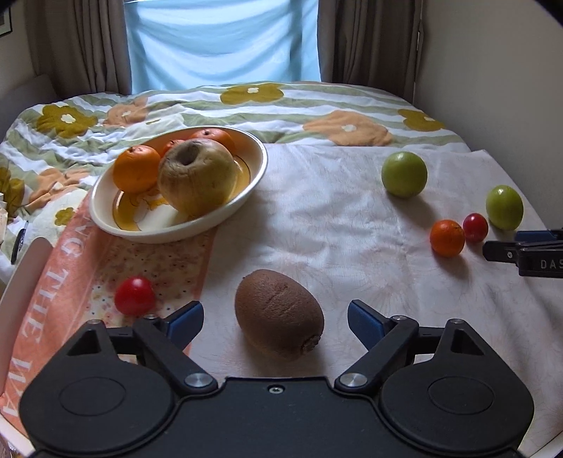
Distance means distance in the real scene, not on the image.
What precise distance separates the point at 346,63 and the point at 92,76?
4.732 ft

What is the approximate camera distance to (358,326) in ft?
0.41

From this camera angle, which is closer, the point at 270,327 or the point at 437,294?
the point at 270,327

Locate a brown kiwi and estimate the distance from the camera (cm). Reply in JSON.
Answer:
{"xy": [279, 314], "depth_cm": 14.9}

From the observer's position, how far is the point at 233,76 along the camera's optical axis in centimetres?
128.5

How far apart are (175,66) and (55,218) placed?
1198 millimetres

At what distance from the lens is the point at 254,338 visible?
15.1cm

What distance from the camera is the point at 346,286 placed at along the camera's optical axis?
0.648 feet

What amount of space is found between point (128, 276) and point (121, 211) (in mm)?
88

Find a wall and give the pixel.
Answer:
[500, 78]

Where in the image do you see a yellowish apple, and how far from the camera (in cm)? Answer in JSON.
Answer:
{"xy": [198, 176], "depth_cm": 19.8}

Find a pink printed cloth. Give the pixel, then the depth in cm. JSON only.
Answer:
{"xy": [63, 268], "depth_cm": 20.1}

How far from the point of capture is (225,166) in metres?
0.21

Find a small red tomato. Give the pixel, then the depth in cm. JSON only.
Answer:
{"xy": [134, 295], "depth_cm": 17.1}

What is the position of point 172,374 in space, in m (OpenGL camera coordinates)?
(-0.029, -0.036, -0.063)

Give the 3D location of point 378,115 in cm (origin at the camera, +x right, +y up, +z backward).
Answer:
(39.2, 49.7, -86.2)

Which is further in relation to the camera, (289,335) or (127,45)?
(127,45)

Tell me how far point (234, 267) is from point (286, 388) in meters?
0.16

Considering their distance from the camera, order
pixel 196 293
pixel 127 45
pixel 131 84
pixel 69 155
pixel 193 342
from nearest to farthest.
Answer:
pixel 193 342 → pixel 196 293 → pixel 69 155 → pixel 127 45 → pixel 131 84

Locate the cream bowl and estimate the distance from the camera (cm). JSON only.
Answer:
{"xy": [246, 190], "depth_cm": 21.9}

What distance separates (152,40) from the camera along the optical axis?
1036mm

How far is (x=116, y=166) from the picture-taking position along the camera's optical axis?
24.1 cm

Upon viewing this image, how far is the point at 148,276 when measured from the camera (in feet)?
0.67
